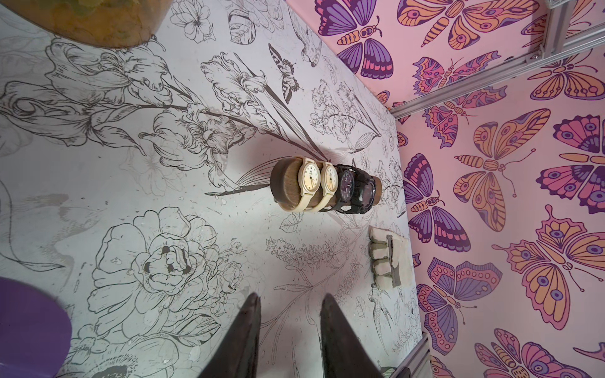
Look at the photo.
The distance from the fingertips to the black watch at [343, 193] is twenty-one centimetres.
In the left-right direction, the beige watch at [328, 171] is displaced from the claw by four centimetres right.
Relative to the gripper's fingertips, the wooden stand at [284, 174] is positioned one centimetre left, zero centimetres up and thirteen centimetres forward.
